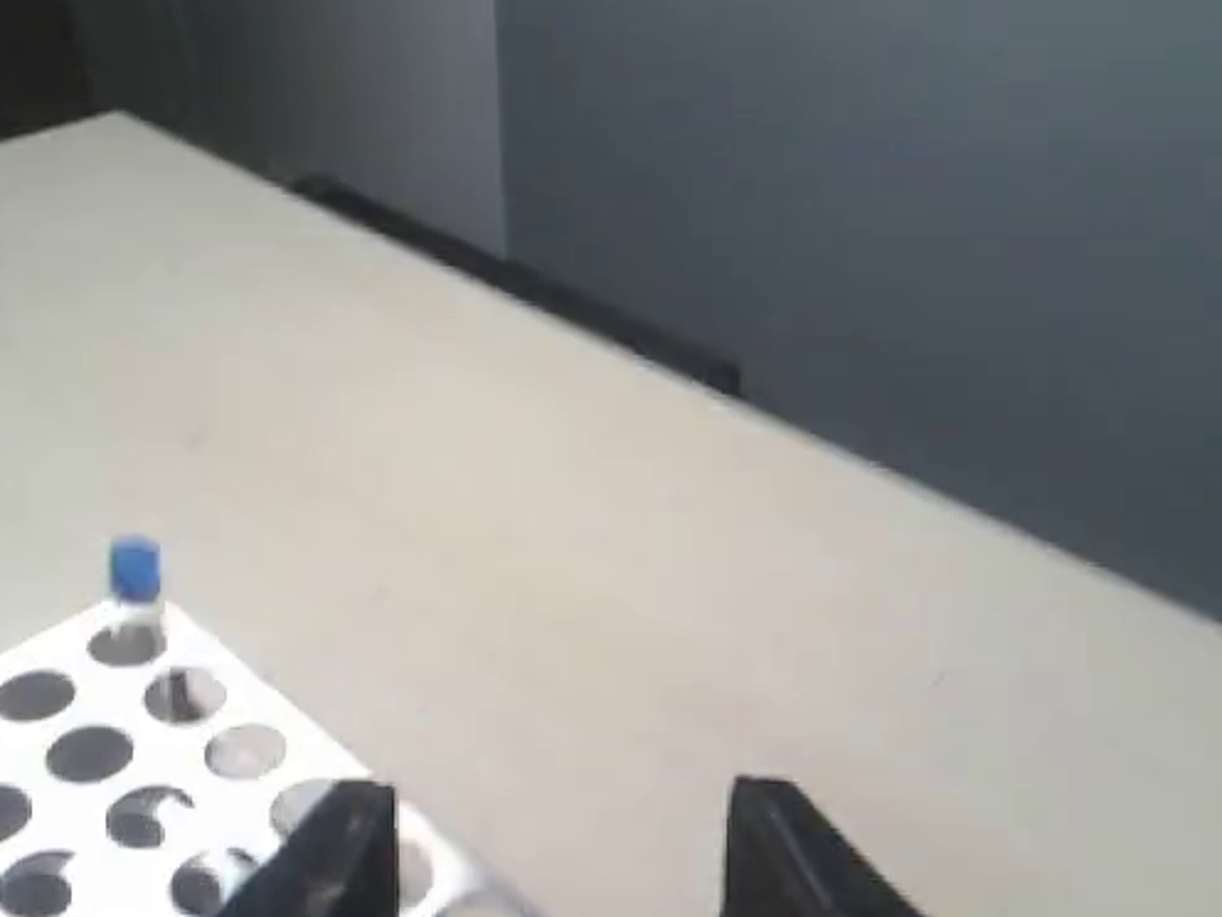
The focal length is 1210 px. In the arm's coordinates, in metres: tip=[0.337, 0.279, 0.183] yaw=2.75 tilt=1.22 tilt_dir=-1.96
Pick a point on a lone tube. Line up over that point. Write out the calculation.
Lone tube: pixel (134, 568)
Spot straight below the gripper: below the picture
Error right in the picture ≈ -0.104 m
Error up in the picture ≈ 0.149 m
Picture right, in the arm's axes = (cos(yaw), sin(yaw)) = (cos(2.75), sin(2.75)) = (-0.924, 0.382)
Picture up, in the arm's axes = (-sin(yaw), cos(yaw)) = (-0.382, -0.924)
Move = error right × picture right + error up × picture up = -0.104 × (-0.924, 0.382) + 0.149 × (-0.382, -0.924) = (0.039, -0.177) m
Target = tip + move = (0.337, 0.279) + (0.039, -0.177) = (0.376, 0.102) m
Length of the move = √(0.039² + (-0.177)²) = 0.181 m
Lined up already (within 0.02 m)? 0.181 ≥ 0.02, so no
